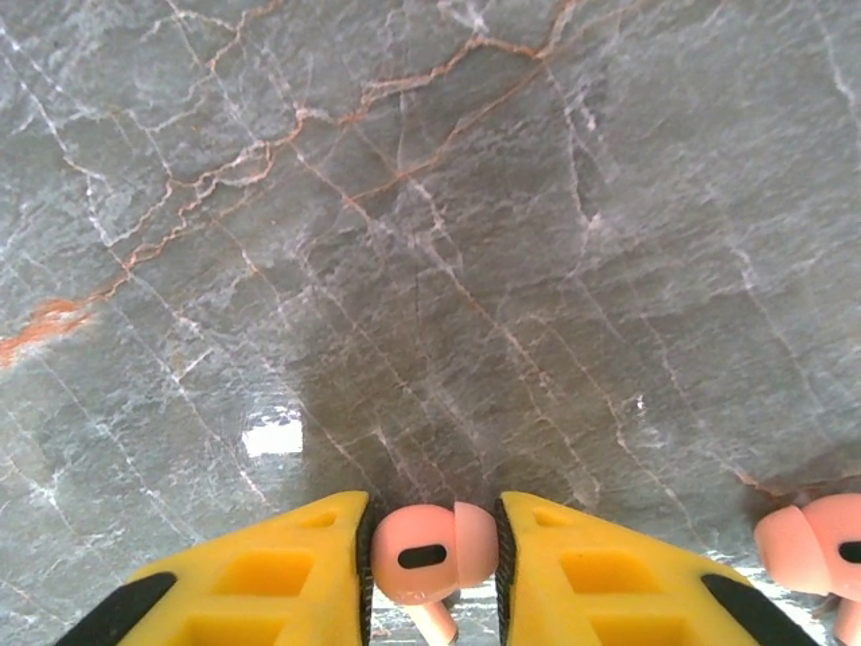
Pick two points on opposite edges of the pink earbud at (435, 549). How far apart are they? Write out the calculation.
Physical size ≈ 1.9 cm
Edge pixels: (402, 605), (462, 504)
Apparent size = √((462 − 402)² + (605 − 504)²) = 117 px
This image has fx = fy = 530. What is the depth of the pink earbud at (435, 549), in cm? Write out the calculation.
Depth = focal length × physical size ÷ apparent size = 530 × 1.9 ÷ 117 = 8.6 cm
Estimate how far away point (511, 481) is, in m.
0.089
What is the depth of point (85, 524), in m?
0.101
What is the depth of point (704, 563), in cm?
6.5
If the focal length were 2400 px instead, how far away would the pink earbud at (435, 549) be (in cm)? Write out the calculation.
Depth = focal length × physical size ÷ apparent size = 2400 × 1.9 ÷ 117 = 39.0 cm
